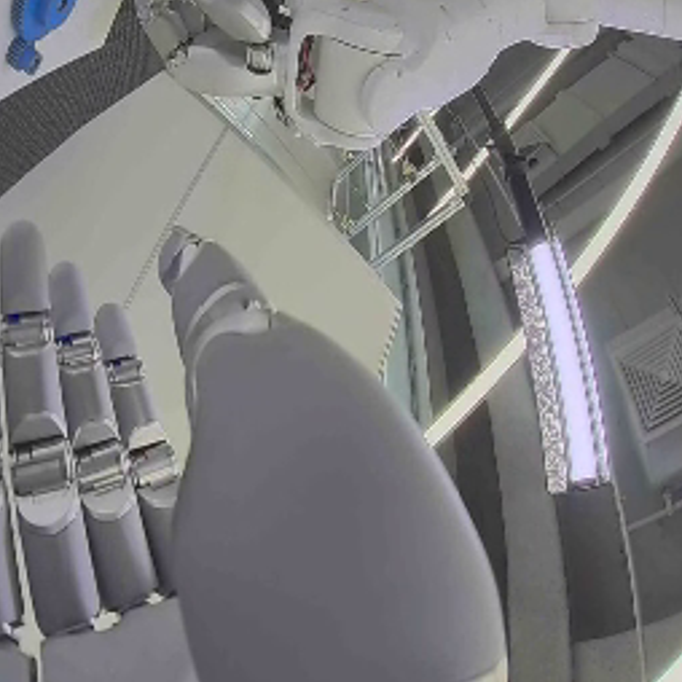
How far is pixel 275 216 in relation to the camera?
1306mm

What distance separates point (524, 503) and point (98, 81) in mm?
2522

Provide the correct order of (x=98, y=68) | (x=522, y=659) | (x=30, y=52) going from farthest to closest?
1. (x=522, y=659)
2. (x=98, y=68)
3. (x=30, y=52)

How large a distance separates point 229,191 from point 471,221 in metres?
2.530

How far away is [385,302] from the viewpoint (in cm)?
168.0

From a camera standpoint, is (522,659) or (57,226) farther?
(522,659)

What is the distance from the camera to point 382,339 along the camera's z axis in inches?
66.81

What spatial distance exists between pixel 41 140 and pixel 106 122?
769mm

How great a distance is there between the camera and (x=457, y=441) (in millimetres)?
2591

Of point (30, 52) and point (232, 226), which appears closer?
point (30, 52)

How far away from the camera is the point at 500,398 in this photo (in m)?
2.525

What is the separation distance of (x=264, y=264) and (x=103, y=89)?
915mm

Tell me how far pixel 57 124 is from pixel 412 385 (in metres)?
2.654

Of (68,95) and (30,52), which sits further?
(68,95)

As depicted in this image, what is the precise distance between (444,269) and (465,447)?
49.12 inches

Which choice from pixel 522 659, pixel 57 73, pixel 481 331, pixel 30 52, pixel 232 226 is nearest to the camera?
pixel 30 52

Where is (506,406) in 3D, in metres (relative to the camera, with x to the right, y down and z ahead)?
(1.163, 0.338, 2.470)

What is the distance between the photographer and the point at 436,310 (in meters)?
3.082

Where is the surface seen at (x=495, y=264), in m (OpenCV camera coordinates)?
(1.236, -0.482, 2.835)

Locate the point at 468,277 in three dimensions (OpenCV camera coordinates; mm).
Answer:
(1064, -415, 3002)

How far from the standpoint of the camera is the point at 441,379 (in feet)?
9.096

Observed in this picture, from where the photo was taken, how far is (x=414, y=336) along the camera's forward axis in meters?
2.915

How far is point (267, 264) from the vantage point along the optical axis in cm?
130.5
